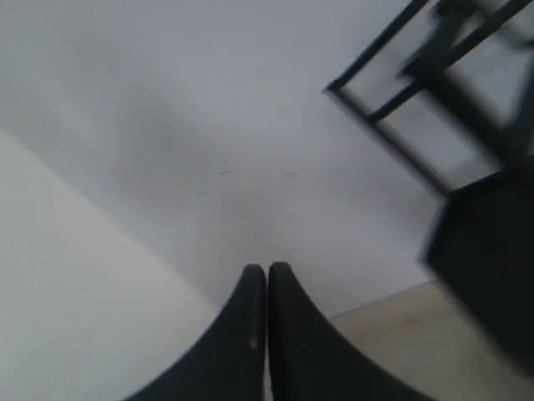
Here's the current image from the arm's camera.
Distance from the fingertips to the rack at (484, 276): 13.2 inches.
